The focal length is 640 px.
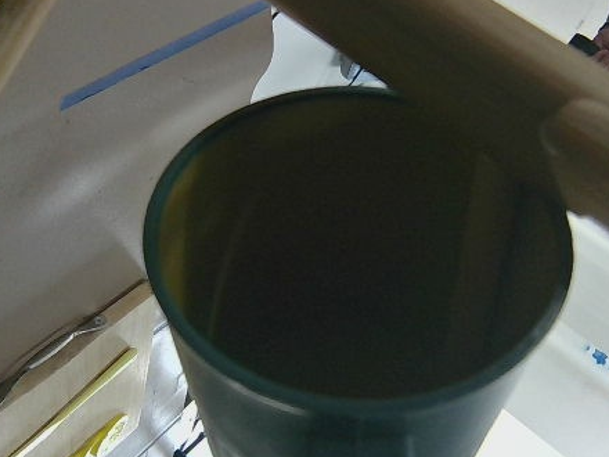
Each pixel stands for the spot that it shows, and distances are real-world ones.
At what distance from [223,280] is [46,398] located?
1.554ft

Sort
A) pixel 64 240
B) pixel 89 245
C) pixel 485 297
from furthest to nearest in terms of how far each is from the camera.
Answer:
pixel 89 245, pixel 64 240, pixel 485 297

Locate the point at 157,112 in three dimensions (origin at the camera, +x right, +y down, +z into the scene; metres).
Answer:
(-0.104, -0.081, 0.451)

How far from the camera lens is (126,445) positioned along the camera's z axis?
929 mm

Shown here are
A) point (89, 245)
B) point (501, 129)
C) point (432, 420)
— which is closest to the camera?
point (432, 420)

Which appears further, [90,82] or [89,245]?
[89,245]

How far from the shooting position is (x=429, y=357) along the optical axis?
6.78 inches

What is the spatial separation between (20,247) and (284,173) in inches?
12.81

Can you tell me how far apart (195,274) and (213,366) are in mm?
53

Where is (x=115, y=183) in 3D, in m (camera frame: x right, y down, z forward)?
(-0.137, -0.033, 0.466)

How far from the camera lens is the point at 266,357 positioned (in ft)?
0.600

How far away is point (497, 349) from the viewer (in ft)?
0.472

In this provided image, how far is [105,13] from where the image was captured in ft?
1.148

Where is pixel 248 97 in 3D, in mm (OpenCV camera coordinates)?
(-48, -112, 551)

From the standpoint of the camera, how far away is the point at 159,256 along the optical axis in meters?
0.119

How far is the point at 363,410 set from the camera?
93 millimetres

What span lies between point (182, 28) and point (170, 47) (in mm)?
14

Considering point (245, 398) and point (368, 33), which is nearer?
point (245, 398)

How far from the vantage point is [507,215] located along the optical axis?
0.453ft

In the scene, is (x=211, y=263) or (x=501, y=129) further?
(x=211, y=263)

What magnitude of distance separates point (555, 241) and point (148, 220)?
7.6 cm

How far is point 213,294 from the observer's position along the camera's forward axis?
0.159 metres

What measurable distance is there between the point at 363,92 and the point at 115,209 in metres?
0.382
